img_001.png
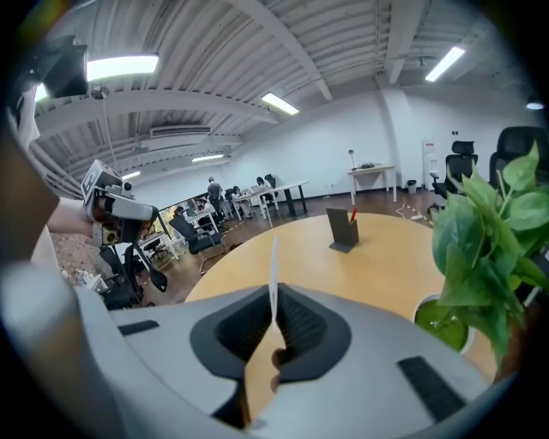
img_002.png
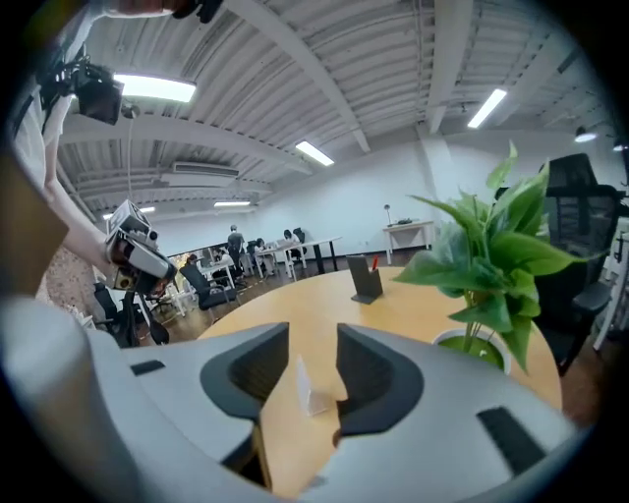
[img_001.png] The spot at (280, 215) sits 3.6 m from the camera.
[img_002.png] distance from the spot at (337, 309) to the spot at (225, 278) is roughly 2.3 m
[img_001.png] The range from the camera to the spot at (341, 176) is 3.3 m.
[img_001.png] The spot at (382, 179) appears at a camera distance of 2.7 m.
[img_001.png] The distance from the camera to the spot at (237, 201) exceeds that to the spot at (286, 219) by 1.1 m.
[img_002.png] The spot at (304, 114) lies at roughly 2.0 m from the camera.
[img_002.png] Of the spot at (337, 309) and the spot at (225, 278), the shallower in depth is the spot at (337, 309).
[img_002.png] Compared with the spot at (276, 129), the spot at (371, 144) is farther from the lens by 0.9 m.
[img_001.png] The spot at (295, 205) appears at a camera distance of 4.1 m.
